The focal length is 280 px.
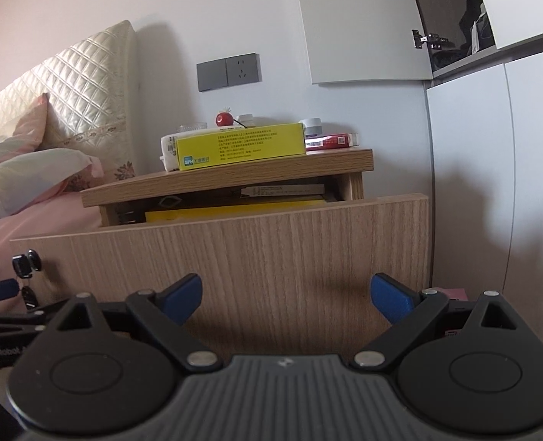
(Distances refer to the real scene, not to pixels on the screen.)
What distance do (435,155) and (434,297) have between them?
0.751 meters

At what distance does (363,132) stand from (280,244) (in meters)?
0.636

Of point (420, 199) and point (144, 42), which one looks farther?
point (144, 42)

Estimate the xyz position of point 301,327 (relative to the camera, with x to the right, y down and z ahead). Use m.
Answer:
(0.020, 0.075, 0.190)

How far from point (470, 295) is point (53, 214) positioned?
0.905m

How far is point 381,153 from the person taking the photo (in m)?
0.722

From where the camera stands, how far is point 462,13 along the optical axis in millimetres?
541

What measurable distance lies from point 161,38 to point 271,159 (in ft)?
2.229

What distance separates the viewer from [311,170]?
1.009ft

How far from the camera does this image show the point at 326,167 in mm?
305

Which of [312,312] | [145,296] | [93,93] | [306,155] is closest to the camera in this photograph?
[145,296]

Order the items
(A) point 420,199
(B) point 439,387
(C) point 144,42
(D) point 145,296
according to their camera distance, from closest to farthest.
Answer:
(B) point 439,387
(D) point 145,296
(A) point 420,199
(C) point 144,42

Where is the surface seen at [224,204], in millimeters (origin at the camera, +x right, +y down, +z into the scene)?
(-67, -23, 407)

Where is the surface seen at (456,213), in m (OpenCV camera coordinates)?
(0.463, -0.014, 0.612)

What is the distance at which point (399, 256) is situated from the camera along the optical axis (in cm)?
17.0

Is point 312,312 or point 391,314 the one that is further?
point 312,312

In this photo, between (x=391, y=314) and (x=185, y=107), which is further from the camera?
(x=185, y=107)

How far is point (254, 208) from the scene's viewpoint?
401 mm

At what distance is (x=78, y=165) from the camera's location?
498mm

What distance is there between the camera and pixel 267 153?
1.110 feet

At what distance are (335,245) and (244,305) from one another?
0.074 m

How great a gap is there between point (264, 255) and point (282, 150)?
193 millimetres

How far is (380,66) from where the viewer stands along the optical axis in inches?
24.96
